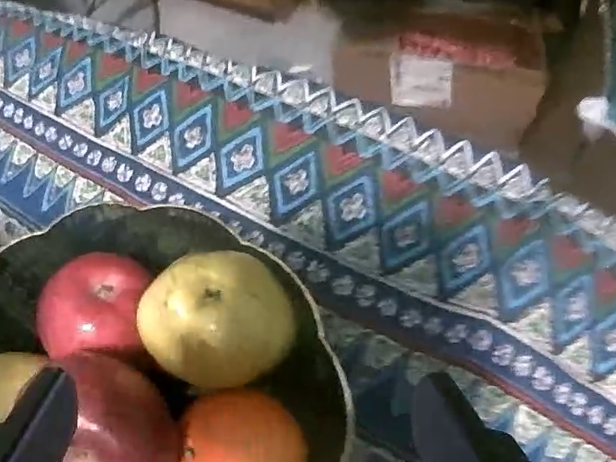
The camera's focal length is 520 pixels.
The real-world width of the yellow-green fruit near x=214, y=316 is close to 6.3 centimeters.
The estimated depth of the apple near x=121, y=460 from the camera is 18.4 centimeters.
